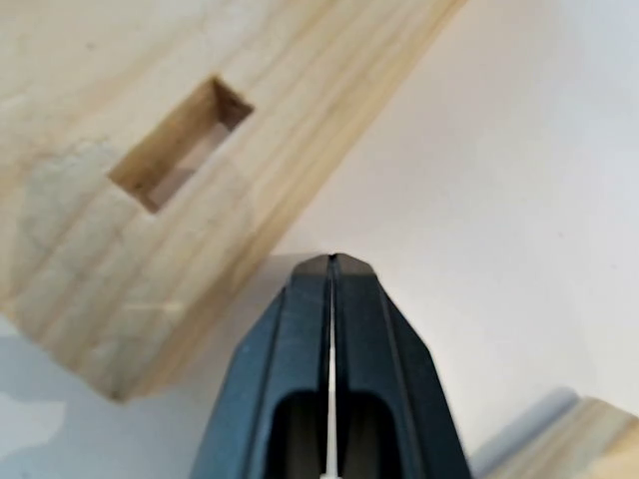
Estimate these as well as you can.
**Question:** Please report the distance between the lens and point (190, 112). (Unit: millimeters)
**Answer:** 88 mm

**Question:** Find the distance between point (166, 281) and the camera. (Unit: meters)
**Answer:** 0.073 m

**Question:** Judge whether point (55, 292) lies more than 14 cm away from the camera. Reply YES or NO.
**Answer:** NO

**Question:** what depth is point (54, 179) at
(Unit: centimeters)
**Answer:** 7.1 cm

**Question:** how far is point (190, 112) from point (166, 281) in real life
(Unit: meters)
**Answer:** 0.050 m

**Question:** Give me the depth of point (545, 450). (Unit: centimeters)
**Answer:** 10.0 cm

